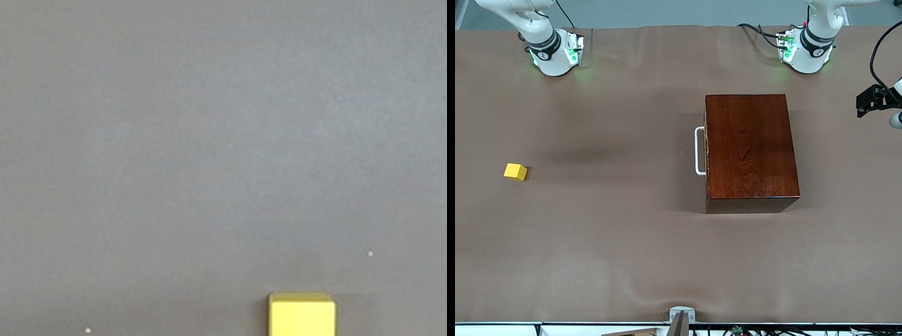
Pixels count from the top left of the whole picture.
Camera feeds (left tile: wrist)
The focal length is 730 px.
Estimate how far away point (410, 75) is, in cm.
59.1
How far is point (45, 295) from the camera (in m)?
0.608
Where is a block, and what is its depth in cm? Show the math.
Position in the image: (301, 331)
Edges: (267, 329), (337, 329)
Span in pixels = 337 − 267 = 70 px
True span ≈ 5.5 cm
Distance = focal length × true span / span in pixels = 730 × 5.5 / 70 = 57.4 cm
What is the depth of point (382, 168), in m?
0.599
